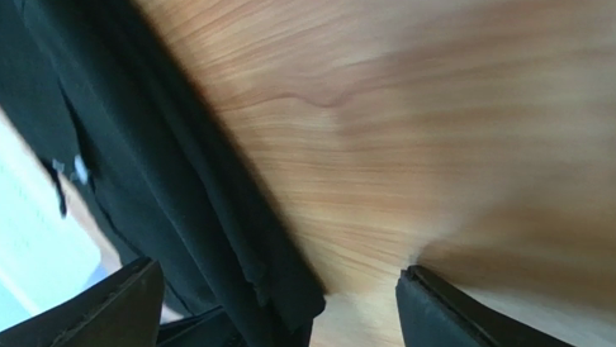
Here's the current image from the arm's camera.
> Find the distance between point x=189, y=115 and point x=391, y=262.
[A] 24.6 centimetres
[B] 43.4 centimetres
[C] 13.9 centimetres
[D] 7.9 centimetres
[D] 7.9 centimetres
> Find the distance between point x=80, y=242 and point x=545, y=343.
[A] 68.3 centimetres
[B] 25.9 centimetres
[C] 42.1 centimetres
[A] 68.3 centimetres
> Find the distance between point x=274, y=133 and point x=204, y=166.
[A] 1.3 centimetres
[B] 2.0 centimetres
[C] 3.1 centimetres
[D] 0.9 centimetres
[C] 3.1 centimetres
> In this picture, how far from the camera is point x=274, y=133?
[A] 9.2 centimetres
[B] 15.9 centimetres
[B] 15.9 centimetres
